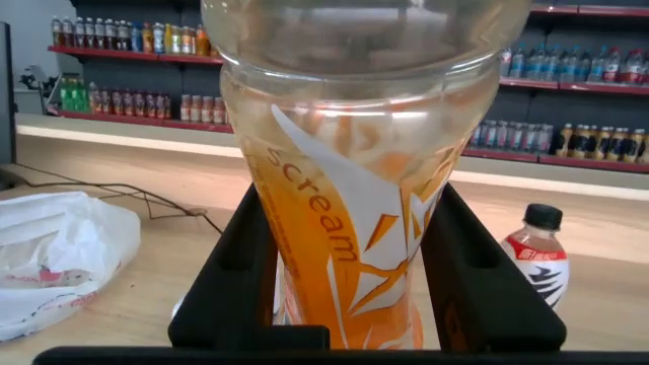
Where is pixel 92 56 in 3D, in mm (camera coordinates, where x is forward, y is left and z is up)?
(2102, 1505, 829)

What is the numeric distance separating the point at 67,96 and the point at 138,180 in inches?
71.82

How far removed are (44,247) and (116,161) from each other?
28.8 centimetres

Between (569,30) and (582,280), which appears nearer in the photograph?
(582,280)

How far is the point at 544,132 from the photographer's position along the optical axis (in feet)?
6.15

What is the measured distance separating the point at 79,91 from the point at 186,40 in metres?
0.77

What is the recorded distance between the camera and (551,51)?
1838 millimetres

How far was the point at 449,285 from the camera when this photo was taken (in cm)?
8.3

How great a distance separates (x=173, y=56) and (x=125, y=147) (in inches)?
58.76

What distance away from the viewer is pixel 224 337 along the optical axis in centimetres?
6.4

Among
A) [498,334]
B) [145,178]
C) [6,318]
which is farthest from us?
[145,178]

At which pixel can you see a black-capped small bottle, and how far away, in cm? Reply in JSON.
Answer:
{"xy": [535, 258], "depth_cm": 30.8}

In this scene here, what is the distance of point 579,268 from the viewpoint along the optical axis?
0.61 m

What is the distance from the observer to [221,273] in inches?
3.07

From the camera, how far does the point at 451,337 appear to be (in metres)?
0.08

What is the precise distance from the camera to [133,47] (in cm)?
195.6

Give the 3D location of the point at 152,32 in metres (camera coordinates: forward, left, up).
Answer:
(1.966, 1.044, 0.914)

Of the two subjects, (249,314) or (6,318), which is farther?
(6,318)
